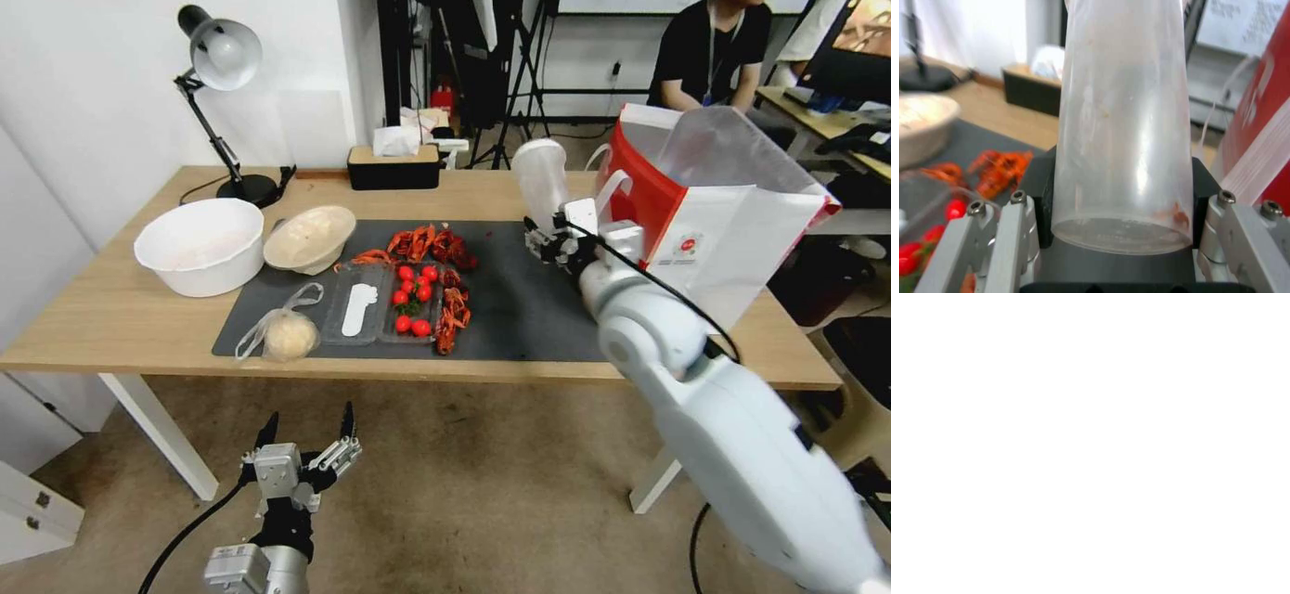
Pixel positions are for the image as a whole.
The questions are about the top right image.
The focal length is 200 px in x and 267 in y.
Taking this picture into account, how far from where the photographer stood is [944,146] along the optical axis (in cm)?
47.7

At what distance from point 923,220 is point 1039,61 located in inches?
19.94

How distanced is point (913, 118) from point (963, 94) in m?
0.277

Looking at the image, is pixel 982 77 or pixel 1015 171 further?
pixel 982 77

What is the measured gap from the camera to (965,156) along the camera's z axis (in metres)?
0.463

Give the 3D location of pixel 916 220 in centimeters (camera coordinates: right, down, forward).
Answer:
(-29.2, 9.2, 31.8)

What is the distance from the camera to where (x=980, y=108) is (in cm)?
63.5

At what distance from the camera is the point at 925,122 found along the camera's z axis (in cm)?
43.7

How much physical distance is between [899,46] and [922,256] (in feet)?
2.741

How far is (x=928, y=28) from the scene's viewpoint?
2.336ft

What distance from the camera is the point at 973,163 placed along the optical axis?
0.443 metres

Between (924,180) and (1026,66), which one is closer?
(924,180)

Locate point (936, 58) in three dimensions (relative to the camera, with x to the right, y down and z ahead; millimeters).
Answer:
(-615, -255, 754)

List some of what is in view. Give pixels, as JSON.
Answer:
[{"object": "cup", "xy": [1123, 122]}]

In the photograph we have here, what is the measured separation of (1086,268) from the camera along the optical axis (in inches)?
12.24

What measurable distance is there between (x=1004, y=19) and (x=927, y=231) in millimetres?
517

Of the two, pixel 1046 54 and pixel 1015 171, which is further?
pixel 1046 54

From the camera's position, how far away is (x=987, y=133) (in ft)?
1.775
